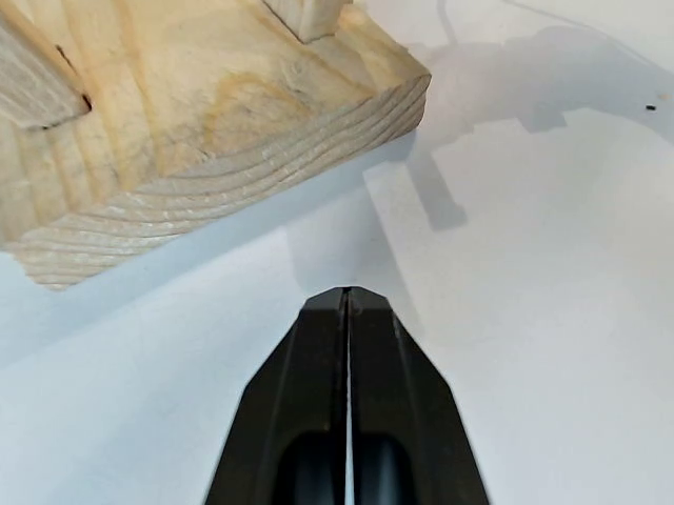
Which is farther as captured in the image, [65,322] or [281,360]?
[65,322]

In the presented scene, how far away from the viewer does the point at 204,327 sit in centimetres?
11.9

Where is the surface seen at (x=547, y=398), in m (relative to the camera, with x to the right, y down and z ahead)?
(0.075, 0.045, 0.119)

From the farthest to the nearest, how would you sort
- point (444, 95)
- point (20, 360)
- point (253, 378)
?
point (444, 95)
point (20, 360)
point (253, 378)

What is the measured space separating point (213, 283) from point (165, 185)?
0.04 metres

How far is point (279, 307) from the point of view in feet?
0.41

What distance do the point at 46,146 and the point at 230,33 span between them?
0.278ft

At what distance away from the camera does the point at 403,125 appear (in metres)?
0.16

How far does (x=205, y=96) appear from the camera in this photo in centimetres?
12.1

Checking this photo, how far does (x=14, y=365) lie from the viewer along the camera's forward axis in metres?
0.11

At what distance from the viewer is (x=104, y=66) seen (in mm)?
125

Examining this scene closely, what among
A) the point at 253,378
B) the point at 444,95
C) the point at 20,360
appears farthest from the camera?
the point at 444,95

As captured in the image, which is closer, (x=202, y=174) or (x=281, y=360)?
(x=281, y=360)

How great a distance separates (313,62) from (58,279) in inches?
5.20

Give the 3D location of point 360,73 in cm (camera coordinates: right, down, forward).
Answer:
(0.7, -8.7, 13.7)

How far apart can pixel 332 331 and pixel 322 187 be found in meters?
0.09

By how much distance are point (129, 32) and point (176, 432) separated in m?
0.16

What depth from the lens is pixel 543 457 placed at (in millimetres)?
110

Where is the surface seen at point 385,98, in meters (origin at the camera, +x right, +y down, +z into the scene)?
(0.018, -0.076, 0.137)

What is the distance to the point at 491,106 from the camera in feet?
0.58

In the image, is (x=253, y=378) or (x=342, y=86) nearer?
(x=253, y=378)

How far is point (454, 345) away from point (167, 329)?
109 millimetres

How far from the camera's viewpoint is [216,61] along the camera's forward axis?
0.424 feet
